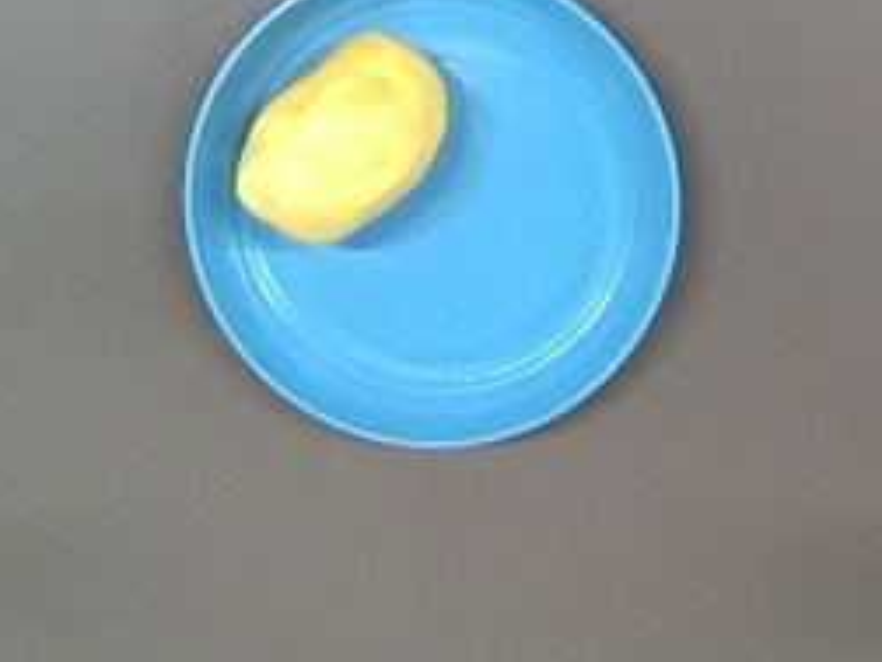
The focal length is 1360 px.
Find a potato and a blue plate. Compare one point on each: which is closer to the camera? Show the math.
Potato: at (344, 141), depth ≈ 51.3 cm
Blue plate: at (491, 299), depth ≈ 56.7 cm
Comparison: 51.3 < 56.7
Answer: potato
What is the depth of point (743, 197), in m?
0.57
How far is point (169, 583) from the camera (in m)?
0.59
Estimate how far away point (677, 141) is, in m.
0.57
